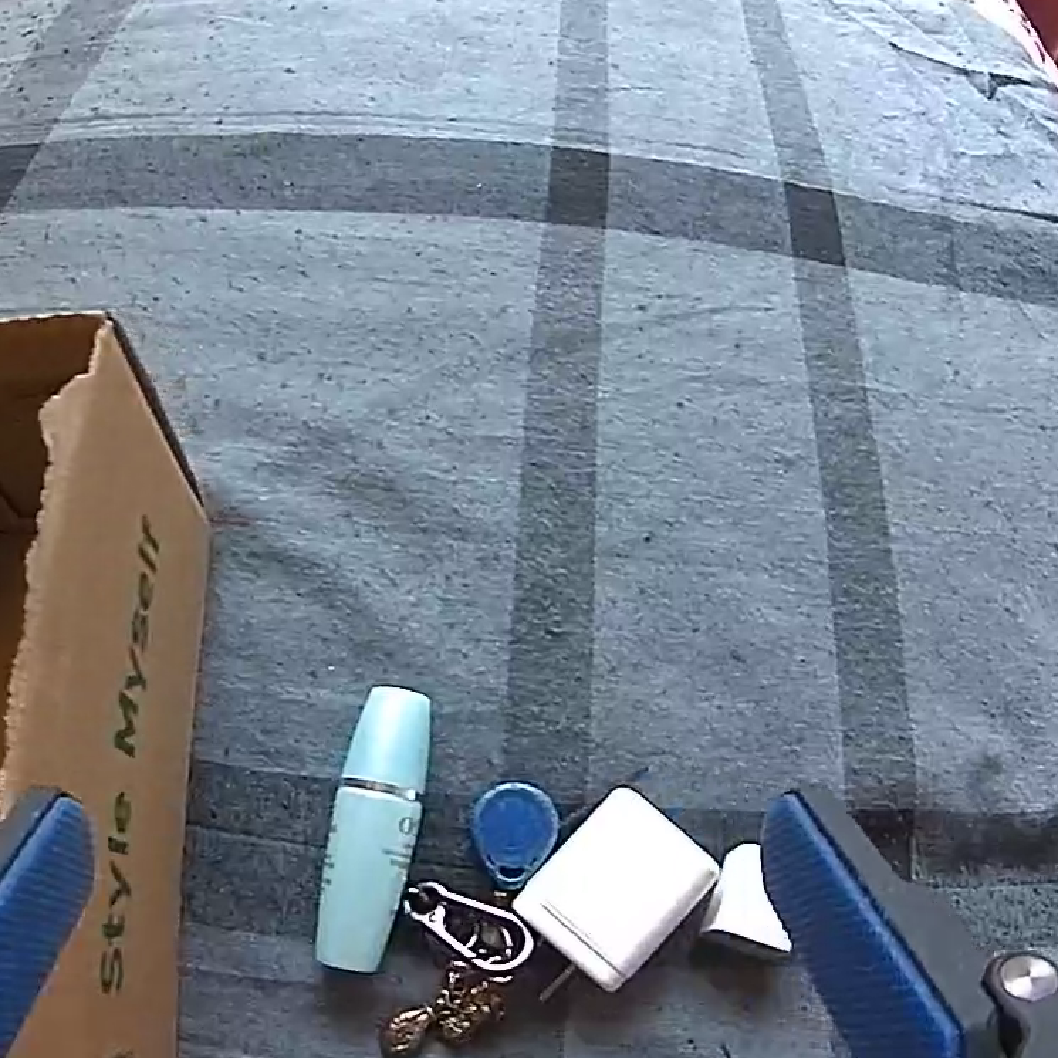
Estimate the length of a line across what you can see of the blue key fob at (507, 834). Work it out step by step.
True size ≈ 2.9 cm
Edge pixels: (480, 862), (546, 796)
Apparent size = √((546 − 480)² + (862 − 796)²) = 93 px
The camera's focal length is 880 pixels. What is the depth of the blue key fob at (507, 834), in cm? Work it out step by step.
Distance = focal length × true size ÷ apparent size = 880 × 2.9 ÷ 93 = 27.4 cm
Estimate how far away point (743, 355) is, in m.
0.333
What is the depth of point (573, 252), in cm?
35.7
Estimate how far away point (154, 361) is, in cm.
33.3
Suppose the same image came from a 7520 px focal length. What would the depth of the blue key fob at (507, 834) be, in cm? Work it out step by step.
Distance = focal length × true size ÷ apparent size = 7520 × 2.9 ÷ 93 = 234.5 cm
